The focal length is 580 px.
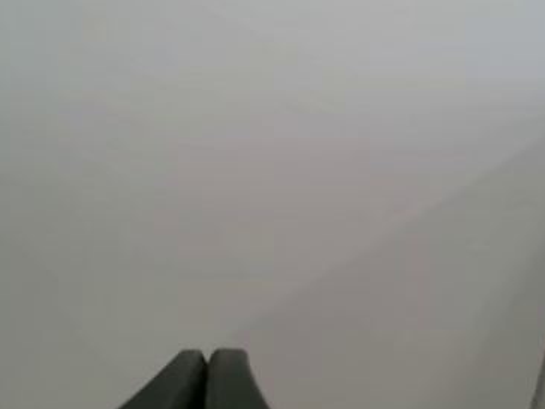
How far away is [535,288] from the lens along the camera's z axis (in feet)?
1.62

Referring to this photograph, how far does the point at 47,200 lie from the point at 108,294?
0.08 metres

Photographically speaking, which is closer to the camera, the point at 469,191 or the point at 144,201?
the point at 144,201

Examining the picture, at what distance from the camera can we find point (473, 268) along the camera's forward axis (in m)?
0.47

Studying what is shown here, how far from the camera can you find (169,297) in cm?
42.0

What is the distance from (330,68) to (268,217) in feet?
0.37

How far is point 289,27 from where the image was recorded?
38.0 centimetres

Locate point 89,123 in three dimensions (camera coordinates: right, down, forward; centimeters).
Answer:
(-11.7, -5.2, 37.2)

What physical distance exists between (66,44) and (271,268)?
20.6cm

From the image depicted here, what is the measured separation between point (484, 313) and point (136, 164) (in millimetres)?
313

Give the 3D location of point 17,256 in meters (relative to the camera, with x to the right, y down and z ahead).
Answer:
(-0.170, 0.035, 0.387)

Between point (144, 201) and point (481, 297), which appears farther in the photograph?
point (481, 297)

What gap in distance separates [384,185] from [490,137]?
9.0 cm

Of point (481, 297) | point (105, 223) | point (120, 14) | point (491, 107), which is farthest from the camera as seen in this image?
point (481, 297)

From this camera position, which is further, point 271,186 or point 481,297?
point 481,297

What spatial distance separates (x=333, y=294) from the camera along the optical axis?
1.476 ft

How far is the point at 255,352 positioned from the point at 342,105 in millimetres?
199

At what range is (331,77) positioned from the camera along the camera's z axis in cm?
39.6

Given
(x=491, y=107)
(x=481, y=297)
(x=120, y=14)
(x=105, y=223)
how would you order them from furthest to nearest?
(x=481, y=297)
(x=491, y=107)
(x=105, y=223)
(x=120, y=14)

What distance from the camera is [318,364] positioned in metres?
0.47

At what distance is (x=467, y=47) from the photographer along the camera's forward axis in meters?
0.41

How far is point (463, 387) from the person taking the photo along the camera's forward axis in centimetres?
51.0

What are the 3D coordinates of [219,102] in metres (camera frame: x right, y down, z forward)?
(-0.035, -0.067, 0.386)
